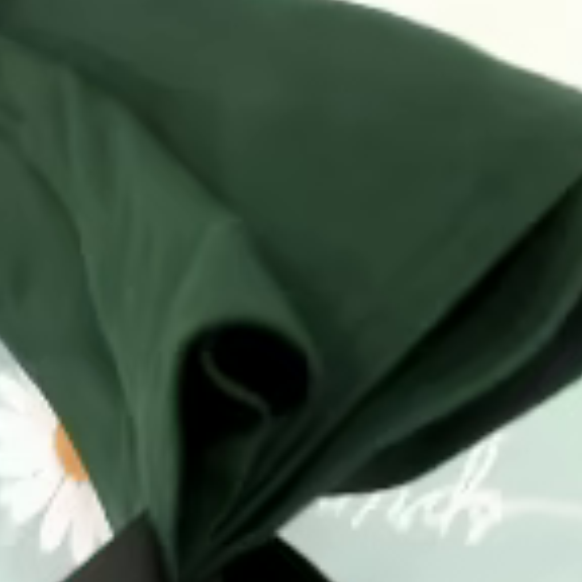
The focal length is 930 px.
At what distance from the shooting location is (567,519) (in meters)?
0.373

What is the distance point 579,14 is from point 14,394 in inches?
11.87

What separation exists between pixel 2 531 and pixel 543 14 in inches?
13.67

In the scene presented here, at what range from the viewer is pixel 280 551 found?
0.522ft

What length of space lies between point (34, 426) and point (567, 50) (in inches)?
11.45

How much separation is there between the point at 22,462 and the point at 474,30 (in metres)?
0.290

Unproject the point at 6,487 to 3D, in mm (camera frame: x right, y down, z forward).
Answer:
(-146, 101, 461)

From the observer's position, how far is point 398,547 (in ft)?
1.299

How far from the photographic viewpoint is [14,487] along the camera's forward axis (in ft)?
1.507

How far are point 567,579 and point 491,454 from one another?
0.056m

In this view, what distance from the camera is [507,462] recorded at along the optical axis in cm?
37.9

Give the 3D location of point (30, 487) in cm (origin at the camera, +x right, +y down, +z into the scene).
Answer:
(-13.2, 10.0, 45.6)

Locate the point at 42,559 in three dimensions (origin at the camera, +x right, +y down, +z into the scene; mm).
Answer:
(-126, 138, 457)

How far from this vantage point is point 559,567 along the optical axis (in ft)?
1.230

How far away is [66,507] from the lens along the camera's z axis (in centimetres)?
44.9

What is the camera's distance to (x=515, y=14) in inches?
14.21

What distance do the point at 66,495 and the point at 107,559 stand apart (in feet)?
1.030

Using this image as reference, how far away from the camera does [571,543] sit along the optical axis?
373 mm
